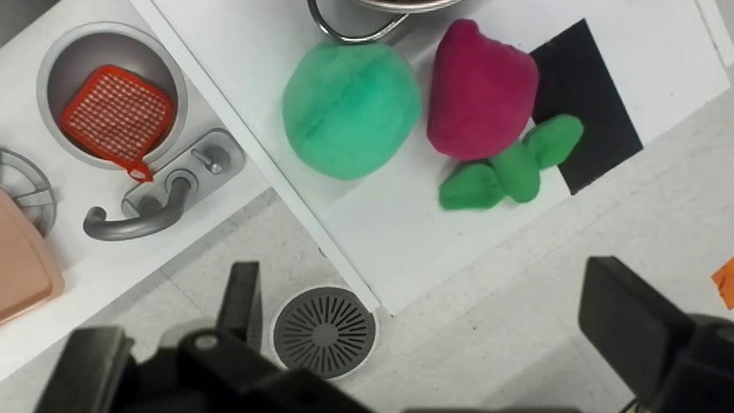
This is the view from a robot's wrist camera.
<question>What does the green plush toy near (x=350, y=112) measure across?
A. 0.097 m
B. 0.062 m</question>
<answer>B</answer>
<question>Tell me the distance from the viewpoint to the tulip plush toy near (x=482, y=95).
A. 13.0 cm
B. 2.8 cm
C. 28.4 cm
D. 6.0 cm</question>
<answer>C</answer>
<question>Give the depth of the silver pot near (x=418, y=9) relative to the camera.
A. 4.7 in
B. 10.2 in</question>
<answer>B</answer>
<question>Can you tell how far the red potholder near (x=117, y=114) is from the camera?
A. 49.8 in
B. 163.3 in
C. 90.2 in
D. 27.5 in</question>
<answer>D</answer>
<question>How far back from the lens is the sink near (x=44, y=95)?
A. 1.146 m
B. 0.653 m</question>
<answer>B</answer>
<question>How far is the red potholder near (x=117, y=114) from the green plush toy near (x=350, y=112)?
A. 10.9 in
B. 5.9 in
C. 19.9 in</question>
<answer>C</answer>
